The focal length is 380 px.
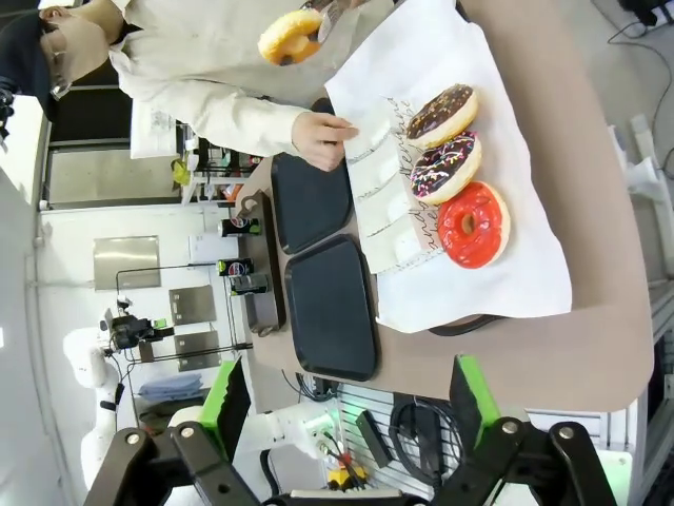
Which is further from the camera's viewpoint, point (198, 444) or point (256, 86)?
point (256, 86)

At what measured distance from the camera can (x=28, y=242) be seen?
11.714 ft

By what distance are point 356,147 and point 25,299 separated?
460.1cm

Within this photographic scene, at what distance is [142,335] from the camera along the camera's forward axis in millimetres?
916

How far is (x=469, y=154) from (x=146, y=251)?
476.5 cm

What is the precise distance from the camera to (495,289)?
1.251 ft

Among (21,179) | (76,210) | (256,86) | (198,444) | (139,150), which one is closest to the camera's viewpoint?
(198,444)

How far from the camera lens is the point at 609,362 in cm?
29.1

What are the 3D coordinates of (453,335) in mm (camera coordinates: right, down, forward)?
(144, 94, 456)

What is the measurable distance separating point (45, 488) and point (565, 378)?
4.538 metres

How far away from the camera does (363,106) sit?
1.833 feet

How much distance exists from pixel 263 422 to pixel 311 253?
0.651 meters

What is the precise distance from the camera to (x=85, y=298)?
12.971 ft

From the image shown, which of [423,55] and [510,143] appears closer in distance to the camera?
[510,143]

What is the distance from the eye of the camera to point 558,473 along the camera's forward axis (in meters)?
0.077

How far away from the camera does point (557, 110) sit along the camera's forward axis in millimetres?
317

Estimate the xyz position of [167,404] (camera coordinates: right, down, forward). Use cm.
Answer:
(-210.3, 177.9, 417.6)

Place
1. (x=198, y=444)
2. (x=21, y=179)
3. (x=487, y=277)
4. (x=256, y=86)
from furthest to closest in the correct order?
(x=21, y=179) → (x=256, y=86) → (x=487, y=277) → (x=198, y=444)

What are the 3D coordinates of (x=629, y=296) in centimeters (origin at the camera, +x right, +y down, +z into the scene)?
(26.3, 3.3, 27.2)

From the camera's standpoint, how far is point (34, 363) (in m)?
3.232

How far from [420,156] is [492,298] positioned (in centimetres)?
18.4

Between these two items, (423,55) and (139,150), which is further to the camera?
(139,150)
